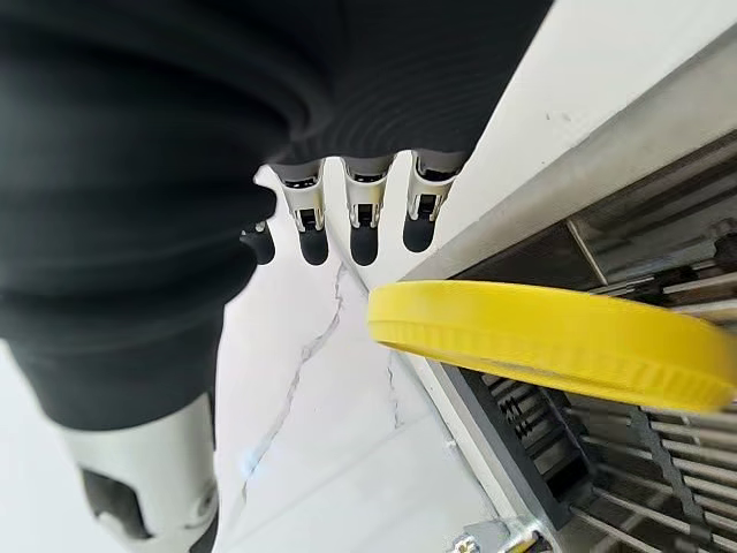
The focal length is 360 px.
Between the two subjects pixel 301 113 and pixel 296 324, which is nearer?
pixel 301 113

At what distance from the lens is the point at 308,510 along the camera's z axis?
1.576 ft

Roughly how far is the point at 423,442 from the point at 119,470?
1.612ft

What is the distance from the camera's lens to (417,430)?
1.646ft

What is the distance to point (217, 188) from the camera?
0.055 meters

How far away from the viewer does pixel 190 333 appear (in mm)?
61

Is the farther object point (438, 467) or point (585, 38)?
point (438, 467)

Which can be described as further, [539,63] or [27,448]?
[27,448]

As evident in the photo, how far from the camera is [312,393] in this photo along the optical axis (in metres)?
0.488

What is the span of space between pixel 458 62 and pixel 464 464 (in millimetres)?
539

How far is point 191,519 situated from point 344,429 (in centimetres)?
43.4

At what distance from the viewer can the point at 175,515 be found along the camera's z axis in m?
0.074

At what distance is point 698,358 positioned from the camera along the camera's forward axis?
145 millimetres

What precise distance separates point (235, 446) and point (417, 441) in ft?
0.797

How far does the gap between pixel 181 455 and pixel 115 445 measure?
0.012 meters

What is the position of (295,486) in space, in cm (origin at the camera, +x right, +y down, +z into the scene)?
(-7.1, 25.1, 48.0)

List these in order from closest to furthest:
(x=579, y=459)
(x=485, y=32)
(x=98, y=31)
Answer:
(x=98, y=31)
(x=485, y=32)
(x=579, y=459)

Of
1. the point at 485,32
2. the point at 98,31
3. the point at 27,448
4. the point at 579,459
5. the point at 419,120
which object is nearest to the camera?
the point at 98,31

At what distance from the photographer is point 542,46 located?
15.4 centimetres

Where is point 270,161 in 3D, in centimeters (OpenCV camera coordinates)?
(-1.5, -2.5, 6.7)

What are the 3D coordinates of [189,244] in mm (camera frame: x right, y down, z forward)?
(-24, -8, 55)

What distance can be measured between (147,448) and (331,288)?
0.434m

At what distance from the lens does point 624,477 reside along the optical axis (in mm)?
339
